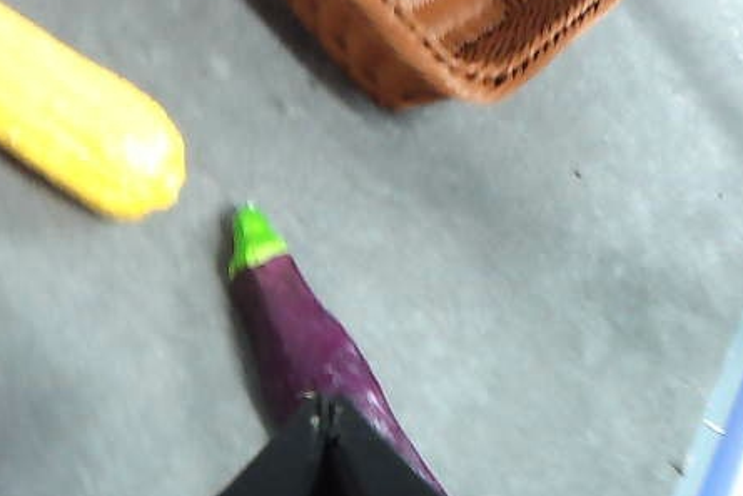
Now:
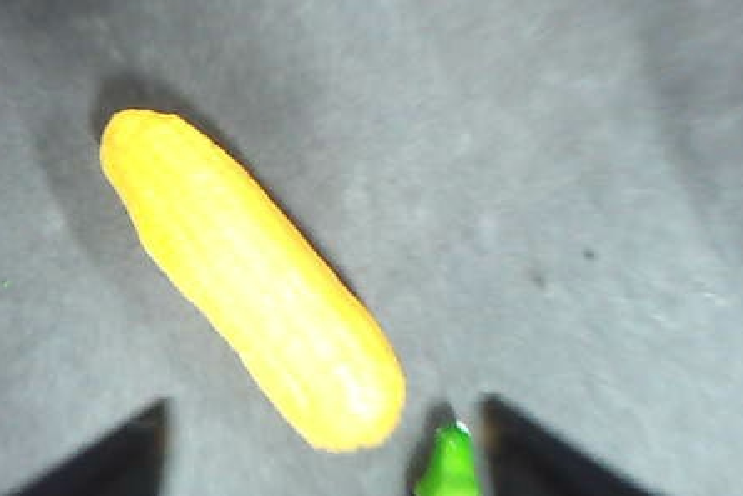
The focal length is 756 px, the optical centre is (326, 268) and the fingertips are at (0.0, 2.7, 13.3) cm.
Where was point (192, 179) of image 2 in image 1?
out of view
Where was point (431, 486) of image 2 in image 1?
[241, 252]
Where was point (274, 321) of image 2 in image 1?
[35, 86]
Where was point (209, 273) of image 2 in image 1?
out of view
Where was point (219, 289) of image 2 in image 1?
out of view
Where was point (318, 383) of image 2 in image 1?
[96, 128]
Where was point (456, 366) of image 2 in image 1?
[231, 174]
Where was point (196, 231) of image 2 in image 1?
out of view
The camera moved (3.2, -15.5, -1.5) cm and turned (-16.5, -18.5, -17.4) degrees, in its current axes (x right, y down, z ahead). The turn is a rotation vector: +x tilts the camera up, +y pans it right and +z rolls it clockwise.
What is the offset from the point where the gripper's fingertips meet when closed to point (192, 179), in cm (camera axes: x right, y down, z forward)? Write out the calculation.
Match in image 1: out of view, so can't triangulate
Depth by eye ≈ 23.9 cm
Right of the camera = (x - centre x) * depth / focal length = (192 - 326) * 23.9 / 756 = -4.2 cm
Down from the camera = (y - centre y) * depth / focal length = (179 - 268) * 23.9 / 756 = -2.8 cm
Offset = (right, down, depth) - fingertips = (-4.2, -2.8, 23.9) - (0.0, 2.7, 13.3) = (-4.2, -5.5, 10.6) cm
Would the fingertips close on that exact spot? no
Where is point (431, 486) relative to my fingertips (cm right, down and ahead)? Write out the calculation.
Match in image 1: (241, 252)
Lens distortion: small
Without the rotation = (241, 252) rotated by (16.5, 18.5, 17.4) degrees = (532, 38)
Parallax in y = 38 - 486 = -448 px
Pixels from centre = 38 - 268 = -230 px
Depth = (focal length * move down - pixels from centre * move ahead) / parallax = (756 * (-15.5) - (-230) * (-1.5)) / (-448) = (-11718 - 345) / (-448) = -12063 / (-448) = 26.9 cm
Right of the camera = (x - centre x) * depth / focal length = (431 - 326) * 26.9 / 756 = 3.7 cm
Down from the camera = (y - centre y) * depth / focal length = (486 - 268) * 26.9 / 756 = 7.8 cm
Offset = (right, down, depth) - fingertips = (3.7, 7.8, 26.9) - (0.0, 2.7, 13.3) = (3.7, 5.1, 13.6) cm
Would the fingertips close on that exact spot? no
